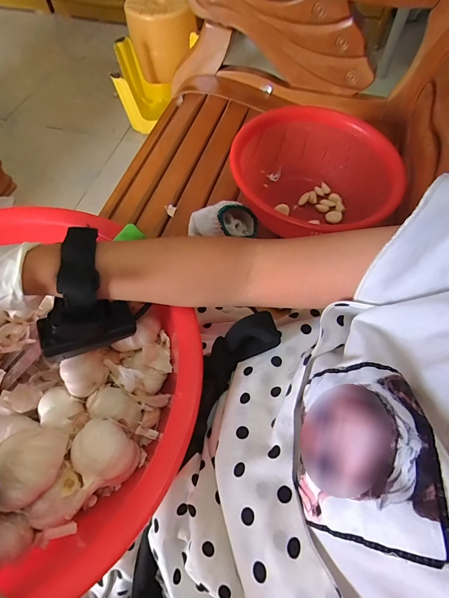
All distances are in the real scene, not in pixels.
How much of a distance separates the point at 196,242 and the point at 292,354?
0.117 meters

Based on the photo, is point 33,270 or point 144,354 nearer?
point 33,270

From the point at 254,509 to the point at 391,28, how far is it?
2.034m

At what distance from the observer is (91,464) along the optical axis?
0.821 ft

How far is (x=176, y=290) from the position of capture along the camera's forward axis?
25.1 cm

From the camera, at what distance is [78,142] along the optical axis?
1.141 metres

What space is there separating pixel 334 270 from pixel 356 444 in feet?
0.356

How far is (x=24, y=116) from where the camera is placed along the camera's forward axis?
1209mm

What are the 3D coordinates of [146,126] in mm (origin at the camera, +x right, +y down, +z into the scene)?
(-267, -588, 1115)

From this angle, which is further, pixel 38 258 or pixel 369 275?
pixel 38 258

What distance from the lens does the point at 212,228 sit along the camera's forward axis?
1.651 ft

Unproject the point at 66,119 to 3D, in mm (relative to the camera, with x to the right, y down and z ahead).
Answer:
(-570, -646, 1177)

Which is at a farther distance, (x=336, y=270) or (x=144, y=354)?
(x=144, y=354)

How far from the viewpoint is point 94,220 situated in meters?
0.320

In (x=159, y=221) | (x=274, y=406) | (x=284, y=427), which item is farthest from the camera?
(x=159, y=221)

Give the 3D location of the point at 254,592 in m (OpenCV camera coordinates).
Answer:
(0.016, 0.156, 0.173)

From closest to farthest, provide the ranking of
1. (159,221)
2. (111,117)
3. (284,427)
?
(284,427), (159,221), (111,117)

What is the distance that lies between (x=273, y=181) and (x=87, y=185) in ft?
2.261

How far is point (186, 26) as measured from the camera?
3.508ft

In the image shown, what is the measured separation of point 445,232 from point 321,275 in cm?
7.5

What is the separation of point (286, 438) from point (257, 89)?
78.2cm

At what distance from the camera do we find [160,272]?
24.0cm

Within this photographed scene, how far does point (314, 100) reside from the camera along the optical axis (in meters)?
0.742
